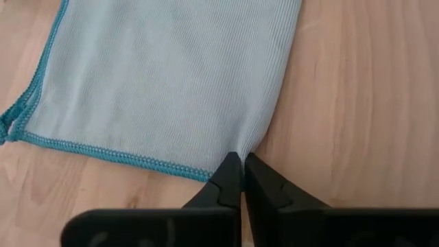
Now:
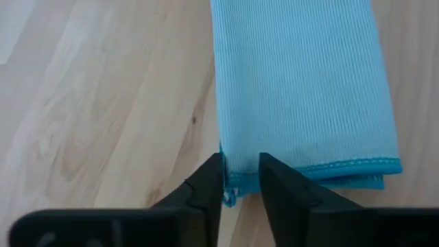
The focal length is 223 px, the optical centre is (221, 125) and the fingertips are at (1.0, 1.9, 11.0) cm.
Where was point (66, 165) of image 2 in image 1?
[36, 188]
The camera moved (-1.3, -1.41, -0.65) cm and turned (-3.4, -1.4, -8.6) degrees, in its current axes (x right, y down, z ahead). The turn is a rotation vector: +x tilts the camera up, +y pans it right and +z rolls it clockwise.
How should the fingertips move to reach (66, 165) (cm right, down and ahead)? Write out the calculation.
Match in image 1: (36, 188)
Lens distortion: small
Corrected for the turn = (36, 188) rotated by (3.4, 1.4, 8.6) degrees = (41, 146)
Parallax in x = 41 − 66 = -25 px
Pixels from centre = 41 − 221 = -180 px
Depth = (focal length × move right − pixels from centre × move ahead) ÷ parallax = (223 × (-1.3) − (-180) × (-0.65)) ÷ (-25) = (-289.9 − 117) ÷ (-25) = -406.9 ÷ (-25) = 16.3 cm
Right of the camera ≈ -11.5 cm
Down from the camera ≈ 2.9 cm
From the fingertips = (right, down, depth) − fingertips = (-11.5, 2.9, 16.3) − (1.0, 1.9, 11.0) = (-12.5, 1.0, 5.3) cm
Between the fingers? no
